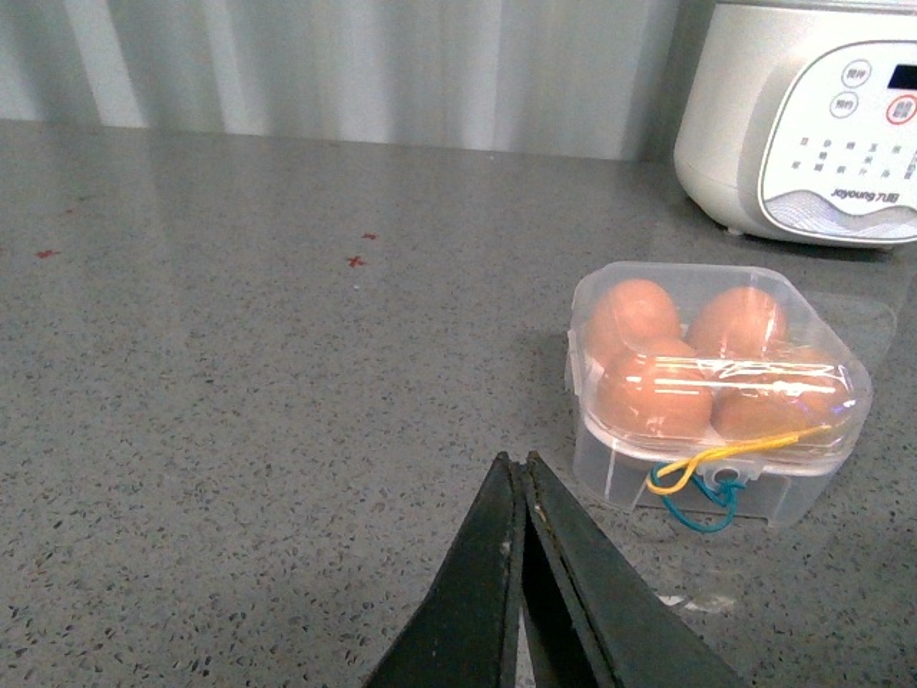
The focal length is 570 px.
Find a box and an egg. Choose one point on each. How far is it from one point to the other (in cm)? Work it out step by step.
Box: pixel (711, 361), depth ~ 21.0 cm
Egg: pixel (654, 393), depth ~ 20.6 cm
Difference across the image ~ 2.5 cm
Depth difference = 21.0 - 20.6 = 0.4 cm
Distance = sqrt(difference across the image**2 + depth difference**2) = sqrt(2.5**2 + 0.4**2) = 2.5 cm
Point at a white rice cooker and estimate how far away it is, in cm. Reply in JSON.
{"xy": [797, 142], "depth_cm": 40.6}
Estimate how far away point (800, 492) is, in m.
0.211
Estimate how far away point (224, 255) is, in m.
0.404
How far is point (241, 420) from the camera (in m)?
0.256
